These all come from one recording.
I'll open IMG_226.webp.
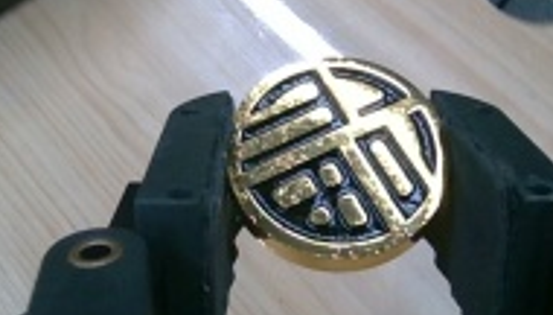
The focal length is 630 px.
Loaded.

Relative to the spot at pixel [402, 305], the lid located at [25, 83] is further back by 3.5 cm.
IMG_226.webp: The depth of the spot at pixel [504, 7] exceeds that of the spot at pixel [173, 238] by 20.1 cm.
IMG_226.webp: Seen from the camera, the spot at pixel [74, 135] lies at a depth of 24.5 cm.
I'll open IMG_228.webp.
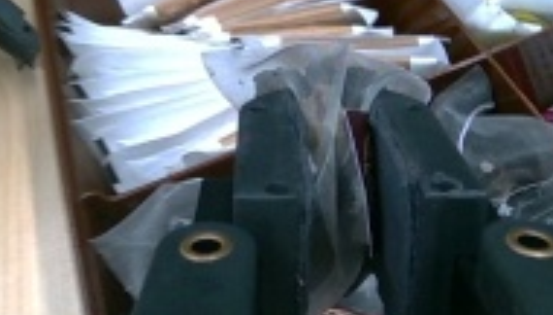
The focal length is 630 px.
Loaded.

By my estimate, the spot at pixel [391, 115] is 9.4 cm from the camera.
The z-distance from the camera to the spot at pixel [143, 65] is 20.4 cm.
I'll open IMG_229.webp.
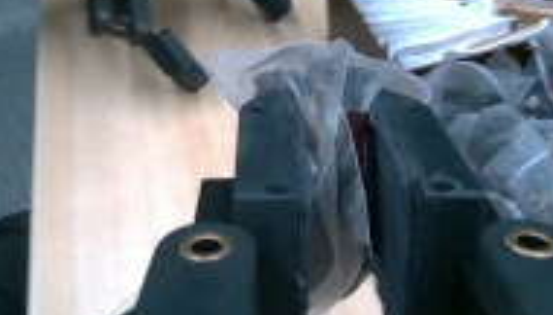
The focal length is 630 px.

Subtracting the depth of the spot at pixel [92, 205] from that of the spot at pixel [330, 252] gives -23.1 cm.
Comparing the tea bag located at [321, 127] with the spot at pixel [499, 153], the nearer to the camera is the tea bag located at [321, 127].
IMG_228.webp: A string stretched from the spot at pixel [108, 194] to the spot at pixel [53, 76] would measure 4.5 cm.
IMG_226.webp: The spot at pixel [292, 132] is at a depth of 9.7 cm.
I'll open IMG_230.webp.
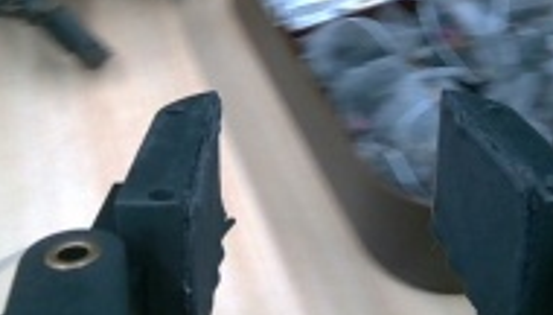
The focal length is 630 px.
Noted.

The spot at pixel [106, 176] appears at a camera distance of 31.8 cm.
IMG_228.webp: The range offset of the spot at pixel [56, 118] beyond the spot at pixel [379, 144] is 9.2 cm.
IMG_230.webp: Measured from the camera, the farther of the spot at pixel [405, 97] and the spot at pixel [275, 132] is the spot at pixel [275, 132].
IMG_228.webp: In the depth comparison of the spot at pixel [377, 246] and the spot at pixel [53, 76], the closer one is the spot at pixel [377, 246].
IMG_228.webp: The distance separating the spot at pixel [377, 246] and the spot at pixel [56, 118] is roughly 12.2 cm.
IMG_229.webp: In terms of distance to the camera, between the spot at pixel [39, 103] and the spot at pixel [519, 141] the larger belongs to the spot at pixel [39, 103].
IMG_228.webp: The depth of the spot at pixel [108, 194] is 18.0 cm.
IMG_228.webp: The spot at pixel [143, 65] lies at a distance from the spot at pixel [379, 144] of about 12.9 cm.
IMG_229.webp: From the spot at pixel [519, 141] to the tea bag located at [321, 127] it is 18.6 cm.
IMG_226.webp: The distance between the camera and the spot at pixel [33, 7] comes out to 27.0 cm.
